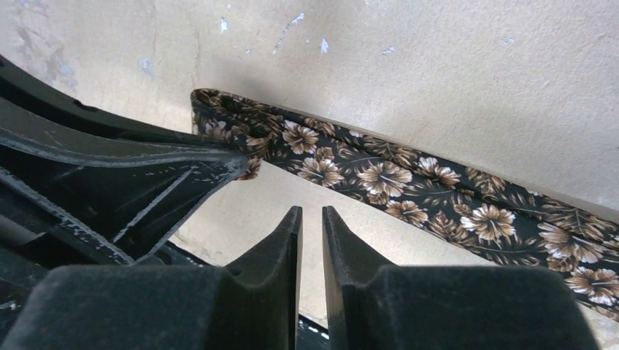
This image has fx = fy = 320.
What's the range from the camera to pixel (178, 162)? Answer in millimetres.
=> 154 mm
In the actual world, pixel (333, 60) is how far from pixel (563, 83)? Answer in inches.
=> 4.4 in
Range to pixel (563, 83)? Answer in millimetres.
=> 142 mm
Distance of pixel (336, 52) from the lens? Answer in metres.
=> 0.179 m
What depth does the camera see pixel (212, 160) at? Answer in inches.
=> 6.6 in
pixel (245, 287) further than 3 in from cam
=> no
